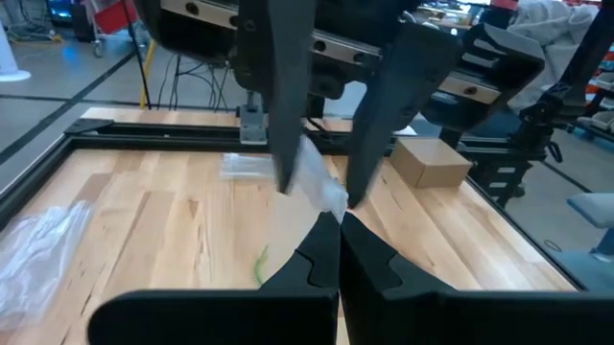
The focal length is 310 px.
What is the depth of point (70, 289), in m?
0.320
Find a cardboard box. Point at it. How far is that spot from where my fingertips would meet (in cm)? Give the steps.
Where the fingertips would meet: pixel (338, 229), depth ≈ 11.0 cm
Cardboard box: pixel (432, 167), depth ≈ 55.7 cm
Forward = object depth − fingertip depth = 55.7 − 11.0 = 44.7 cm
Right of the fingertips ≈ 21.0 cm
Down from the fingertips ≈ -3.4 cm
Straight-line distance = √(forward² + right² + down²) = √(44.7² + 21.0² + (-3.4)²) = 49.5 cm
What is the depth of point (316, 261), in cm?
6.9
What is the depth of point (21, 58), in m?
3.052
